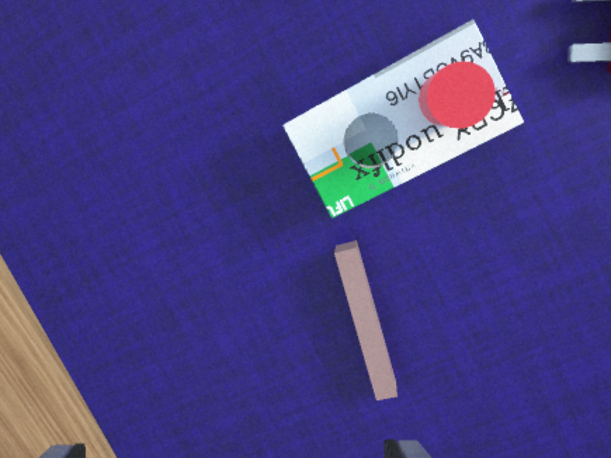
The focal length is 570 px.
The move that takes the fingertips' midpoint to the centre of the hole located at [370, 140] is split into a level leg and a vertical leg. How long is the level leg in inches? About 3 inches
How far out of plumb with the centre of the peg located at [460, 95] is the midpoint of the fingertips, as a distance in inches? About 4 inches
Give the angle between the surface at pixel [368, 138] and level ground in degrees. About 0°
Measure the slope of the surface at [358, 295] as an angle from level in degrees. About 1°
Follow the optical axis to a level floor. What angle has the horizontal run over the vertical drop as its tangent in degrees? About 13°
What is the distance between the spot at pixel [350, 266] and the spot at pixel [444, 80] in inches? About 4 inches
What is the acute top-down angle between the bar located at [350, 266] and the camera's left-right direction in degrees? About 74°
